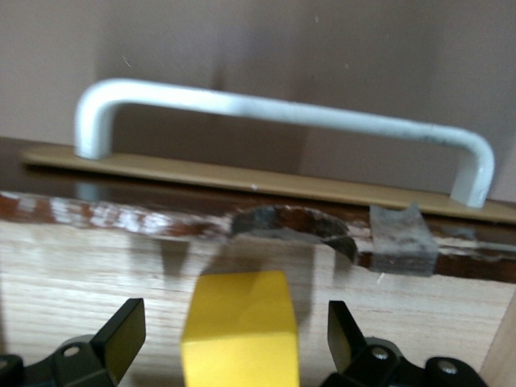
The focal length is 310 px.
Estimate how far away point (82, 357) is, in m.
0.103
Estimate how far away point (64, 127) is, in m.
0.261
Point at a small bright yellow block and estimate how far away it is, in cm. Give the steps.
Pixel: (239, 342)
Opposite edges: (185, 328), (296, 328)
Apparent span = 296 - 185 = 111 px
Real span ≈ 4.7 cm
Depth = focal length × real span / apparent span = 310 × 4.7 / 111 = 13.1 cm
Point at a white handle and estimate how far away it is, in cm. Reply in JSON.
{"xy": [97, 105], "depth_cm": 11.4}
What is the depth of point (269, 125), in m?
0.265
